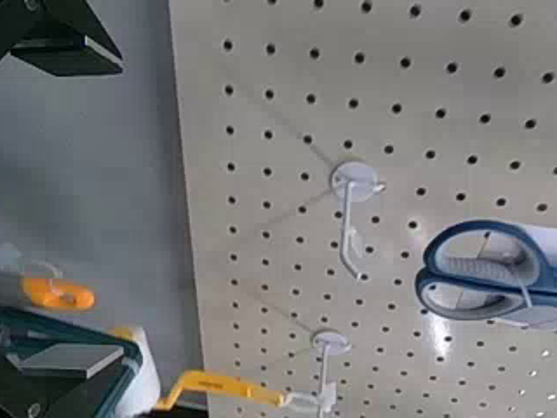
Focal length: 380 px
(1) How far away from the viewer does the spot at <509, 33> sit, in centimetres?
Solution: 21.2 centimetres
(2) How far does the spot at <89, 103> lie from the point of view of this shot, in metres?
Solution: 0.329 metres
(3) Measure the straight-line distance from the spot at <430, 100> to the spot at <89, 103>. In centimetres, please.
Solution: 27.3 centimetres
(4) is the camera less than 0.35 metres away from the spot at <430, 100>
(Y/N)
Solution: Y
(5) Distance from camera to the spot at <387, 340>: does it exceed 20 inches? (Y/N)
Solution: N
